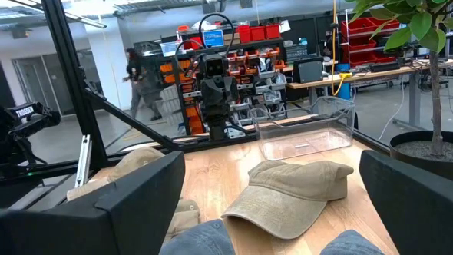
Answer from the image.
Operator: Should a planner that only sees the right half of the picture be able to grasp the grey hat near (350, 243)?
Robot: yes
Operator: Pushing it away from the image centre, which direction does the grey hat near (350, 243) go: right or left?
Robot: right
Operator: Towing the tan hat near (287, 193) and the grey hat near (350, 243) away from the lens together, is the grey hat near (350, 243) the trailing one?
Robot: yes
